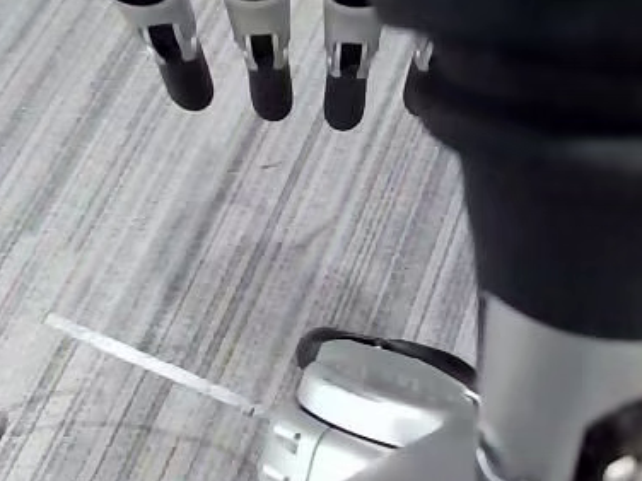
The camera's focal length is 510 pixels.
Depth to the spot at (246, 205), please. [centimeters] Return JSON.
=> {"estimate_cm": 60.0}
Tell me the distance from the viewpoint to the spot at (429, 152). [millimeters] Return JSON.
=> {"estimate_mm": 604}
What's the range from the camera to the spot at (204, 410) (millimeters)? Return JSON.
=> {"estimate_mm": 547}
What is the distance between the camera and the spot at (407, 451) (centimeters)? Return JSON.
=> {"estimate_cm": 18.0}
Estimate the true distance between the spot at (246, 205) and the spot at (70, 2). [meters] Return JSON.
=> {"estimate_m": 0.381}
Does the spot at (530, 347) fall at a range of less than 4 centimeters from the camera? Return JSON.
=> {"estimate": false}
